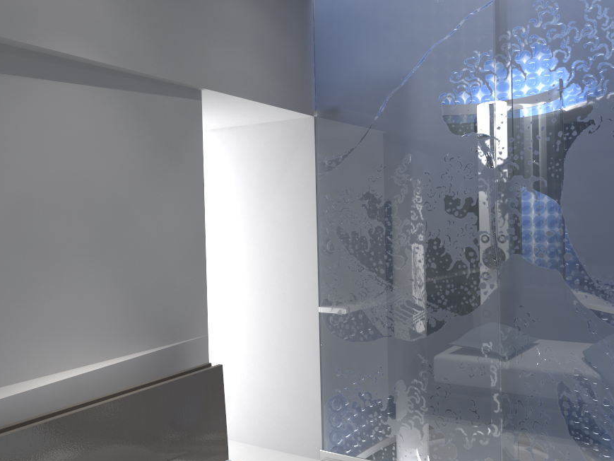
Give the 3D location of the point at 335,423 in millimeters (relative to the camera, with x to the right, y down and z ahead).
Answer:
(165, 1096, 3568)

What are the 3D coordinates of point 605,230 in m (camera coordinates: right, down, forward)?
(1.31, 0.00, 2.77)

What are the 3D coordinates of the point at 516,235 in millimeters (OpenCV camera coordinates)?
(993, 25, 2980)

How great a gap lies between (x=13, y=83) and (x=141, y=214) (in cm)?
69

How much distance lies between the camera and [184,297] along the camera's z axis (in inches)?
106

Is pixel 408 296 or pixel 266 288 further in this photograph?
pixel 266 288

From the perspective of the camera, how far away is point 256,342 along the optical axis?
12.7 ft

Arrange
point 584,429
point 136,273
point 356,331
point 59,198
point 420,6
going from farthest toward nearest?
1. point 356,331
2. point 420,6
3. point 584,429
4. point 136,273
5. point 59,198

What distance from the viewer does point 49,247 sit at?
2.14 m

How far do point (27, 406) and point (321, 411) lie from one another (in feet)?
6.65

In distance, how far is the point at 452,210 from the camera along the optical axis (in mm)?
3167

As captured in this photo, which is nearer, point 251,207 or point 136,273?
point 136,273

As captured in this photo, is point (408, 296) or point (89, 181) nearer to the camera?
point (89, 181)

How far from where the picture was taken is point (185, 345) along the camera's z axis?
2670 mm

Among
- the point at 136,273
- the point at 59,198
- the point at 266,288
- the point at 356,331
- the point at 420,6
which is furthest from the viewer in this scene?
the point at 266,288

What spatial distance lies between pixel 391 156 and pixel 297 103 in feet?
1.97

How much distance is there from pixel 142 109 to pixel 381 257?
1514mm

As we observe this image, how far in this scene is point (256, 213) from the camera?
3.85 m

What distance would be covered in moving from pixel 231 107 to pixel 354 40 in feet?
2.57

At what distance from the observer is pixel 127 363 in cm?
235

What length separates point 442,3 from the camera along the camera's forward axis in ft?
10.4

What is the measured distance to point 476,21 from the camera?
3075 mm

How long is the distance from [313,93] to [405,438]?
1971 millimetres
